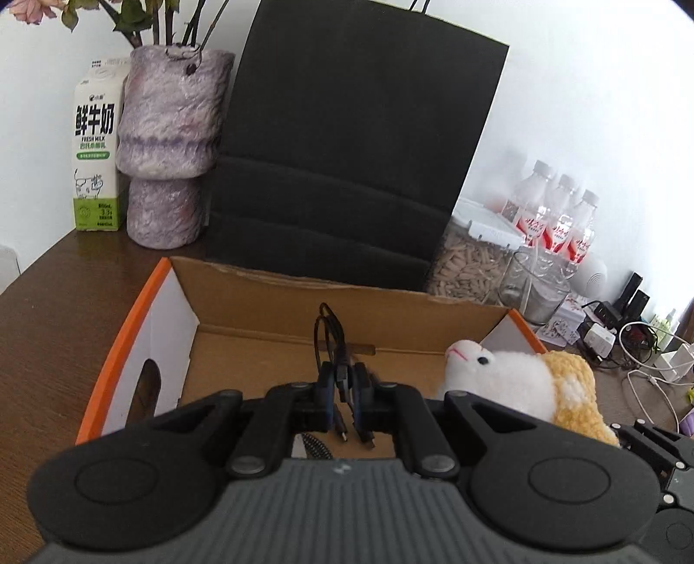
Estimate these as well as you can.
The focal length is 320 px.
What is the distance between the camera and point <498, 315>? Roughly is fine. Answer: About 0.31 m
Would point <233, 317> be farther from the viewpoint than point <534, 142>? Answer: Nope
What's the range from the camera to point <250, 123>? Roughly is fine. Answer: About 0.28 m
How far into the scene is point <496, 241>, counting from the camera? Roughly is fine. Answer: About 0.35 m
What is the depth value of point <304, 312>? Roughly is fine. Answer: About 0.28 m
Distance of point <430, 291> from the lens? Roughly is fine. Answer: About 0.40 m
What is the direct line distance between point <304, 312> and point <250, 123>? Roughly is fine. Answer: About 0.20 m
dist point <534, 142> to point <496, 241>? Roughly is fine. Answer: About 0.20 m
